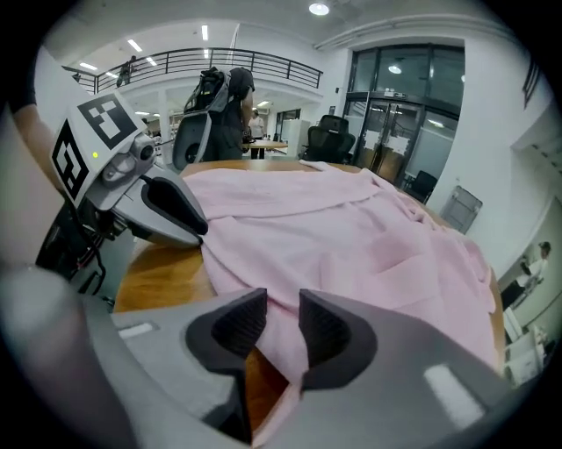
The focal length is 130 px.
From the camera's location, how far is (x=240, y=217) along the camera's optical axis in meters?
0.205

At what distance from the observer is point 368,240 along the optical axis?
0.182 meters

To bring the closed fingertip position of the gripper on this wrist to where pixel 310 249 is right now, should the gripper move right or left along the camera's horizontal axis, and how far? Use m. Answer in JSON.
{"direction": "right", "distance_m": 0.043}

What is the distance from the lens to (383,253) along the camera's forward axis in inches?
6.09

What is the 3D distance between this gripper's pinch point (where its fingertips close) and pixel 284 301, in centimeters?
2.0

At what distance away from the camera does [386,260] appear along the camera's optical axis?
0.144 metres

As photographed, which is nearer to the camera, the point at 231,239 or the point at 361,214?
the point at 231,239

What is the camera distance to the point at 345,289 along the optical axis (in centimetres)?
11.6

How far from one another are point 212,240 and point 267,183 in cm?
20.1

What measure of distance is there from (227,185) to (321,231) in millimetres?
217

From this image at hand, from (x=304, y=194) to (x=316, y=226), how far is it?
107 mm

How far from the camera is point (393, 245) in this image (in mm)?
153

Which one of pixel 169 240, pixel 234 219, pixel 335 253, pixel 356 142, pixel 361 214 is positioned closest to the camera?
pixel 169 240

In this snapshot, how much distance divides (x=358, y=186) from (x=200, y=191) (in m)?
0.441

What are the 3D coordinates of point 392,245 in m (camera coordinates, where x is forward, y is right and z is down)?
(0.154, 0.156, 0.030)

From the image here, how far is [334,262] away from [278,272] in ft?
0.216

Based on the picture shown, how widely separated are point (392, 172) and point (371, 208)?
13.233ft

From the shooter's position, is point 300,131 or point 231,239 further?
point 300,131

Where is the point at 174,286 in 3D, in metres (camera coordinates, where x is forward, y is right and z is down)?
(0.108, -0.112, 0.065)

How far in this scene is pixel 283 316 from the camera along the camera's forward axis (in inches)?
4.03

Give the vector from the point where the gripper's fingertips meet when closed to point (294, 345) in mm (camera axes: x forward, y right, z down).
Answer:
(-9, 19, 60)

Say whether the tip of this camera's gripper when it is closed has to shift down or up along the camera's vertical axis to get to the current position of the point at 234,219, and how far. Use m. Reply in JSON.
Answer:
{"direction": "up", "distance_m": 0.060}

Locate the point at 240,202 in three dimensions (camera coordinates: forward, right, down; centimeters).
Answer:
(24.0, -7.8, -4.2)

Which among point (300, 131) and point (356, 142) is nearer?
point (356, 142)

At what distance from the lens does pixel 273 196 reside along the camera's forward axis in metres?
0.264

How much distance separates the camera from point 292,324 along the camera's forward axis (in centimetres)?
10.7

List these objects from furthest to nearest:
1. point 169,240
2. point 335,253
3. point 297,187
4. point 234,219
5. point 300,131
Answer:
point 300,131 → point 297,187 → point 234,219 → point 335,253 → point 169,240
